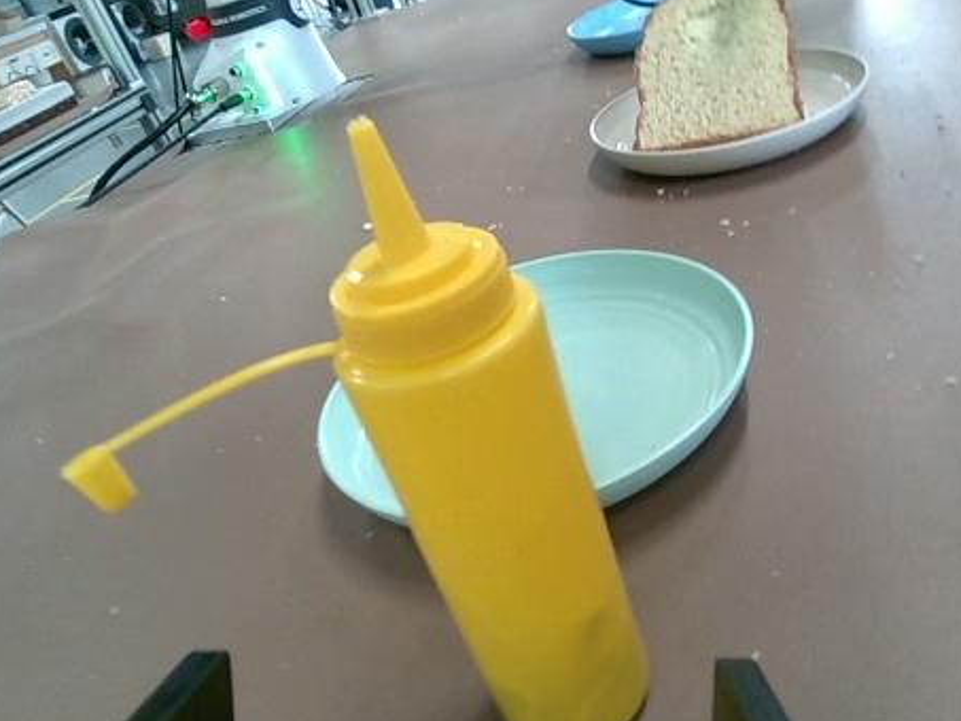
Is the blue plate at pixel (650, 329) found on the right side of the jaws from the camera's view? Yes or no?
Yes.
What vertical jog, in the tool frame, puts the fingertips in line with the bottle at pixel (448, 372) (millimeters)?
For the arm to point straight at the bottle at pixel (448, 372), its up/down shift in the tool frame is 60 mm up.
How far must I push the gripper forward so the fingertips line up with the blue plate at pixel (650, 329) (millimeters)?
238 mm in the pointing direction.
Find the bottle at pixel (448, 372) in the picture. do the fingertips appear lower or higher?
In the picture, the fingertips appear lower than the bottle at pixel (448, 372).
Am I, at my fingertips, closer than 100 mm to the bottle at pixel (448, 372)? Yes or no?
Yes.
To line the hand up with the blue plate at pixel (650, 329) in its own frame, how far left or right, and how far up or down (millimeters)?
The gripper should go 68 mm right and 55 mm up.
